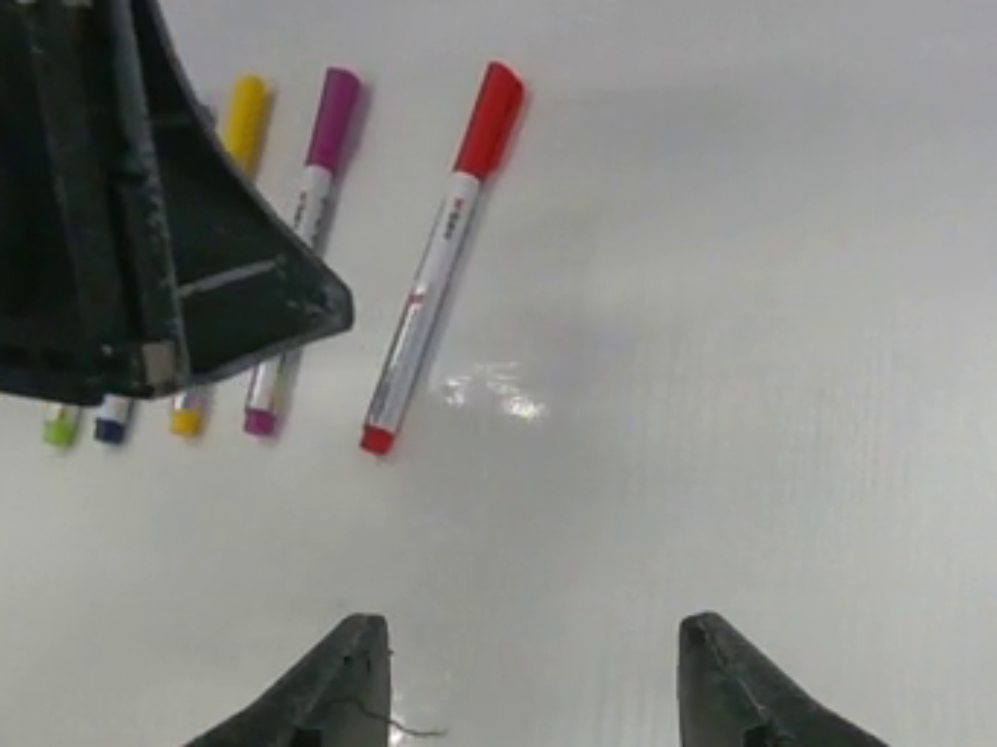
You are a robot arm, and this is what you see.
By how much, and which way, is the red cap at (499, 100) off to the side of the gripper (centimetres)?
Left by 1.3 cm

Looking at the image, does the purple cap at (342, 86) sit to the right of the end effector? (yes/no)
No

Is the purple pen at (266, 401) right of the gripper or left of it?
Left

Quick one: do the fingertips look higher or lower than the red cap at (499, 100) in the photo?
Lower

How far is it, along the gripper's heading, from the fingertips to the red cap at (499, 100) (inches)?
10.8 in

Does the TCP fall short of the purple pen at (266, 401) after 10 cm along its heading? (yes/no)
Yes

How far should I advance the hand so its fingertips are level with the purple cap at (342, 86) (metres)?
0.302 m

